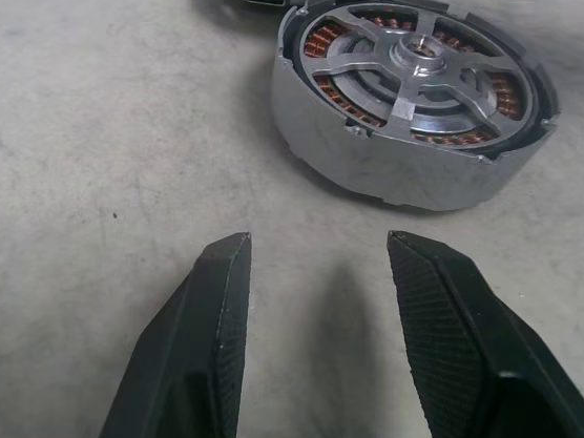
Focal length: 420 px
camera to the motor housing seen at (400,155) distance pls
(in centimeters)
8.7 cm
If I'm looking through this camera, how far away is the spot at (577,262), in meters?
0.107 m
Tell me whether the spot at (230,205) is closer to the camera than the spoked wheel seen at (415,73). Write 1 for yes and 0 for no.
1
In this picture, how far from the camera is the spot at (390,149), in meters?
0.087 m
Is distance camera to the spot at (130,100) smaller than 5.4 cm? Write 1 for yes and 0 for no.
0
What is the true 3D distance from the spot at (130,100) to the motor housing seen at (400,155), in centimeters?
8.0 cm
